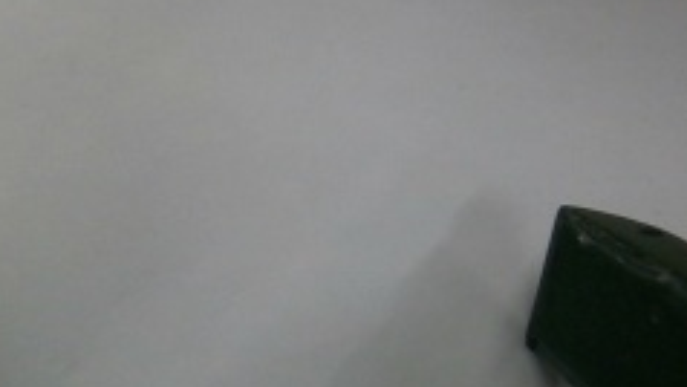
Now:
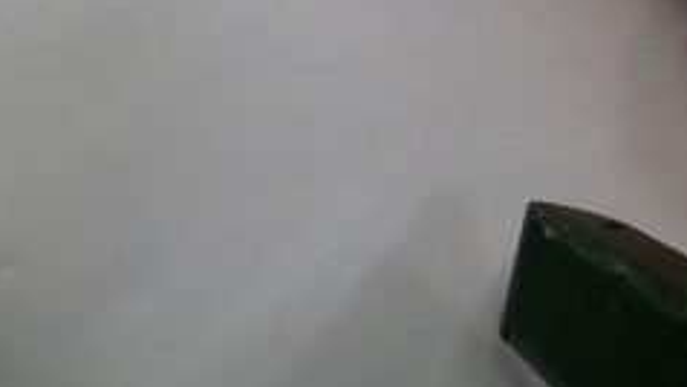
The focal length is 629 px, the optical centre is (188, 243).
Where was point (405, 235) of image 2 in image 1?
[363, 293]
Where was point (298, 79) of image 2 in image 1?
[252, 119]
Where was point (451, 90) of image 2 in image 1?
[419, 130]
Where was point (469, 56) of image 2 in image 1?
[439, 91]
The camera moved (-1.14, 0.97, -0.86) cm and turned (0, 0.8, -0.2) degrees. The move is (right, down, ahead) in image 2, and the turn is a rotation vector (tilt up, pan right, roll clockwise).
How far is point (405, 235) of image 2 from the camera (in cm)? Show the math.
Match in image 1: (363, 293)
Lens distortion: small
Without the rotation = (363, 293) rotated by (0, -0.8, 0.2) degrees = (353, 293)
Shift in y = 293 - 235 = 58 px
Pixels from centre = 293 - 243 = 50 px
Depth = (focal length * move down - pixels from centre * move ahead) / shift = (629 * 0.97 - 50 * (-0.86)) / 58 = (610.13 - (-43)) / 58 = 653.13 / 58 = 11.3 cm
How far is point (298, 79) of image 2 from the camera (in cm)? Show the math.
Match in image 1: (252, 119)
Lens distortion: small
Without the rotation = (252, 119) rotated by (0, -0.8, 0.2) degrees = (244, 119)
Shift in x = 244 - 298 = -54 px
Pixels from centre = 244 - 188 = 56 px
Depth = (focal length * move right - pixels from centre * move ahead) / shift = (629 * (-1.14) - 56 * (-0.86)) / (-54) = (-717.06 - (-48.16)) / (-54) = -668.9 / (-54) = 12.4 cm
